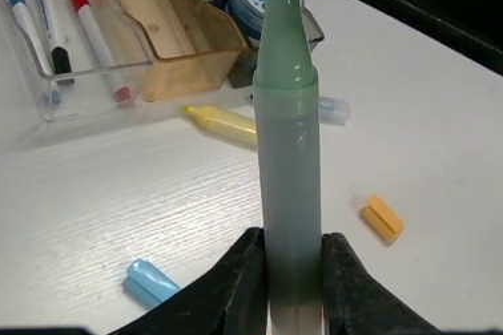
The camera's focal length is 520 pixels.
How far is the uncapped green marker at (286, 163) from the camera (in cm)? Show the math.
Real size: about 1.4 cm
Edge pixels: (259, 164), (320, 163)
Apparent size = sqrt((320 - 259)^2 + (164 - 163)^2) = 61 px
Depth = focal length * real size / apparent size = 520 * 1.4 / 61 = 11.9 cm
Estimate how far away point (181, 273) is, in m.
0.392
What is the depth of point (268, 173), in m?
0.120
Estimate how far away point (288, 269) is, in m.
0.127
